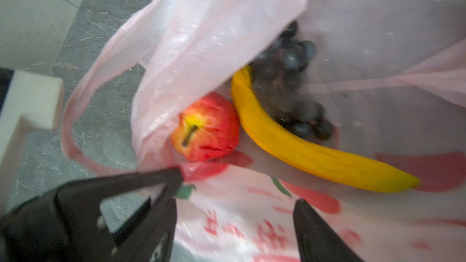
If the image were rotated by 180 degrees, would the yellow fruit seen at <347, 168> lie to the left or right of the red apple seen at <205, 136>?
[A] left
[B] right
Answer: [A] left
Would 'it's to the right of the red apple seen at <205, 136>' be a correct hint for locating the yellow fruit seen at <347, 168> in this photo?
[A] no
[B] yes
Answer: [B] yes
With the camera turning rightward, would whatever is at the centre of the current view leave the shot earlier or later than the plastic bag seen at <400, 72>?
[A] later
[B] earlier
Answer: [B] earlier
